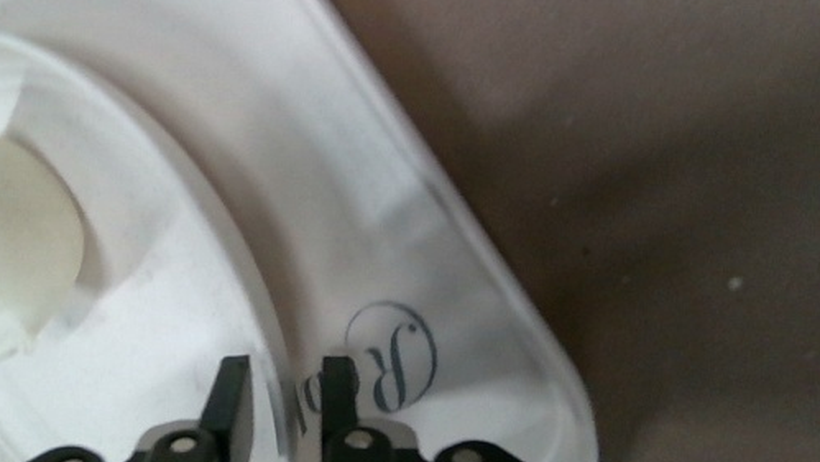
Vertical misalignment, gripper frame, to the plate at pixel column 170, row 298: how much and which way (centimetres)? up: 2.0
Gripper needs to go left or right to reach the plate at pixel column 170, row 298? left
